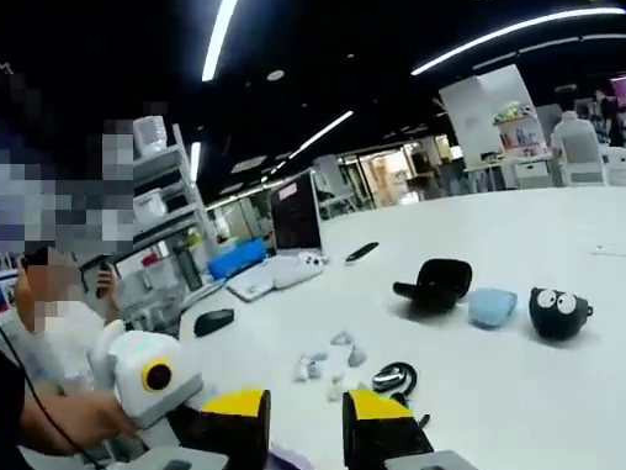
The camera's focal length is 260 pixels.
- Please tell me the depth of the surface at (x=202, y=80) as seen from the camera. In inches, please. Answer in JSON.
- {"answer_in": 87.7}
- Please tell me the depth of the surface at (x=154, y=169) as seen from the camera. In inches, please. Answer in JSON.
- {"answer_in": 79.1}
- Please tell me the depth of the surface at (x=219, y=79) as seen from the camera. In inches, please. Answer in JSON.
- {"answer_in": 98.2}
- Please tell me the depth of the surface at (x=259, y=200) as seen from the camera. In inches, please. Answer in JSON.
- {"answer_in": 241.2}
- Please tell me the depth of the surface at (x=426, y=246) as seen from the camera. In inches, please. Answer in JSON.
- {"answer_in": 21.8}
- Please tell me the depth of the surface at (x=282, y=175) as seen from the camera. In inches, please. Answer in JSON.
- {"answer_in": 244.5}
